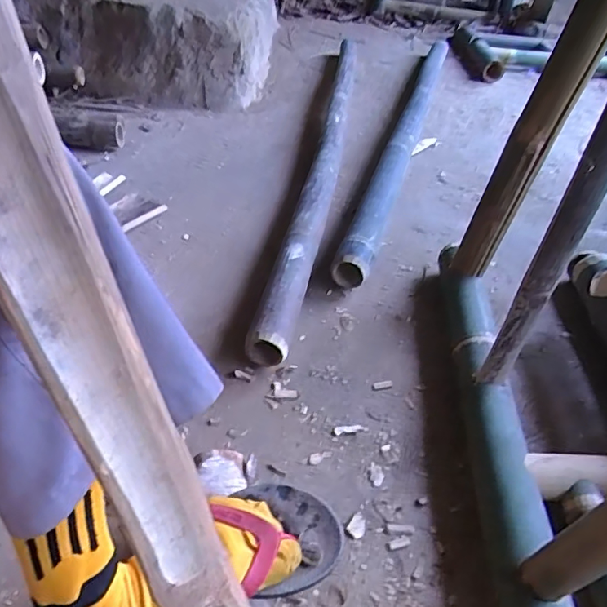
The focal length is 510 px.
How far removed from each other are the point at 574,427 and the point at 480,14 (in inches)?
54.46

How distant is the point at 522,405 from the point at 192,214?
66.1 cm

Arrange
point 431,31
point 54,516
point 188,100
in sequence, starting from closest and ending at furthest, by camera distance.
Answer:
point 54,516 < point 188,100 < point 431,31

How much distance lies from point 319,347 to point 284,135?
2.289 feet

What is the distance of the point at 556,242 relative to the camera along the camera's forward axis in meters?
0.50

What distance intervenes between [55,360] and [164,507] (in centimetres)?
9.8

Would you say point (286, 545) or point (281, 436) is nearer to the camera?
point (286, 545)

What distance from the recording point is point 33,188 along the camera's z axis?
0.556 ft

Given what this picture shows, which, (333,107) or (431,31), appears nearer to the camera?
(333,107)

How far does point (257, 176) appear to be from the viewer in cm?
108.6

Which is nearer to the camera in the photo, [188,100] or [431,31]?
[188,100]

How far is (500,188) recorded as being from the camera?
2.228 feet

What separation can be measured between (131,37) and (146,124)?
267 mm

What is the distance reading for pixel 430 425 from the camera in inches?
25.58

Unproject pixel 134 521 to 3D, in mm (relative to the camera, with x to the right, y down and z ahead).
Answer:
(-80, 103, 240)

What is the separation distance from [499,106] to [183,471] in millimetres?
1364

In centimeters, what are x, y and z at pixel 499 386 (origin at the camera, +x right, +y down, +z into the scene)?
(23.6, 10.0, 61.4)

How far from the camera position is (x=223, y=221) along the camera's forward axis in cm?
96.4

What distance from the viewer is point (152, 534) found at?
0.25 metres

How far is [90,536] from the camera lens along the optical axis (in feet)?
1.17

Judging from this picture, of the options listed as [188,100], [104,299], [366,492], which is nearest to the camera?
[104,299]

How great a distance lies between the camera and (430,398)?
2.202 ft

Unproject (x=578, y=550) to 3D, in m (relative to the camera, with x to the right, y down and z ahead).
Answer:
(0.214, 0.193, 0.398)
